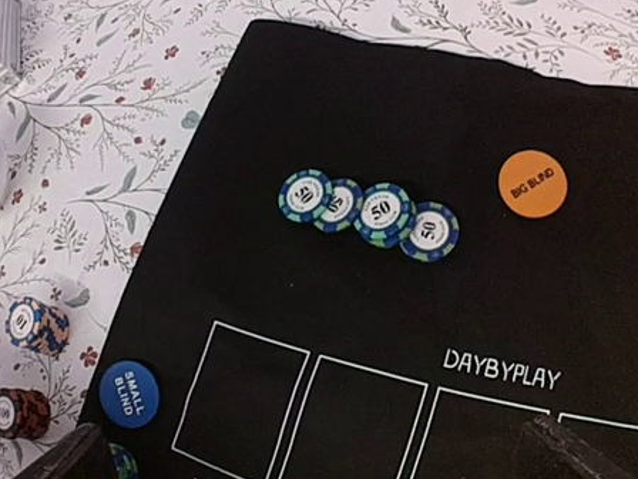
**Question:** After a quarter turn clockwise of the image, which of the orange button at (531, 176) or the blue button at (130, 394) lies closer to the right edge?
Options: the blue button | the orange button
**Answer:** the orange button

**Question:** If this photo were rotated 180 degrees, which side of the blue button at (130, 394) would the orange button at (531, 176) be on: left or right?
Options: left | right
**Answer:** left

**Question:** If a perception system reported the blue button at (130, 394)'s side relative to the gripper in the camera view without error, which side would it report, left or right?
Options: right | left
**Answer:** left

